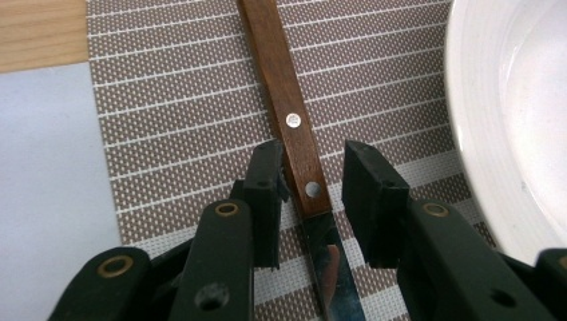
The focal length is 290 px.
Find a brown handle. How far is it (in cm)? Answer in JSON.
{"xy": [309, 174], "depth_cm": 11.0}
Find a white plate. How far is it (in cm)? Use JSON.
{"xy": [507, 35], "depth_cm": 11.7}
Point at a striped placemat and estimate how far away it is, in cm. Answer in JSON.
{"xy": [179, 103], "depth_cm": 11.8}
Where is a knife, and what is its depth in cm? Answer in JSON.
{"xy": [337, 293], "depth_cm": 10.6}
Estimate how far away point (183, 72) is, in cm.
12.1
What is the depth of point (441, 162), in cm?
12.8
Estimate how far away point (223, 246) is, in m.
0.059
